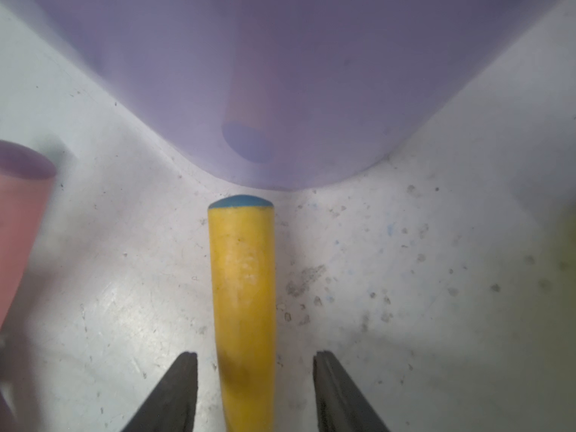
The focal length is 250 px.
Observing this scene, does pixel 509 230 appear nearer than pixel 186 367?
No

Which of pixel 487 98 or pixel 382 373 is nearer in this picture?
pixel 382 373

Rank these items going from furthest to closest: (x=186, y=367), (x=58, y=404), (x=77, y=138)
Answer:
(x=77, y=138) → (x=58, y=404) → (x=186, y=367)

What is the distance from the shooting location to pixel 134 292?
0.381 feet

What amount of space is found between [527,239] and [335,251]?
81 mm

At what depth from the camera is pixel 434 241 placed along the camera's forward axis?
0.405 ft

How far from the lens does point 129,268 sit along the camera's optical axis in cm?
11.8

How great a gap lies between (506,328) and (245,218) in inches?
4.54

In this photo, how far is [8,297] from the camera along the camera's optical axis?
9.5 cm

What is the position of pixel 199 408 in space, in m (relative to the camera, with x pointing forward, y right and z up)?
(0.107, -0.039, -0.080)

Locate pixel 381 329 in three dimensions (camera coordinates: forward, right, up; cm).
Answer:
(11.5, 3.9, -4.6)

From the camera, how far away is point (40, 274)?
0.116 meters

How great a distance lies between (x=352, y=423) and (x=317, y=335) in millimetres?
50

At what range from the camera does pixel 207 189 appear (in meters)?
0.127

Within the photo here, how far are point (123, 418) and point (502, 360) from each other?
6.42 inches

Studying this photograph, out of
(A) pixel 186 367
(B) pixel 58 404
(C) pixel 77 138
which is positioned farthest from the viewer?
(C) pixel 77 138

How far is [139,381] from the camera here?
10.8cm

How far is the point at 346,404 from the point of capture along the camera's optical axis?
0.070m

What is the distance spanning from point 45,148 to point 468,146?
0.742ft

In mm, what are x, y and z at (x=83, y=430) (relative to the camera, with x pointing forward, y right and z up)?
(103, -94, -92)

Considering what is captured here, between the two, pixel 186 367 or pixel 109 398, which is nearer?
pixel 186 367

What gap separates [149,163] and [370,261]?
12.1 cm

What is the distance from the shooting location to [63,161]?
0.425 feet
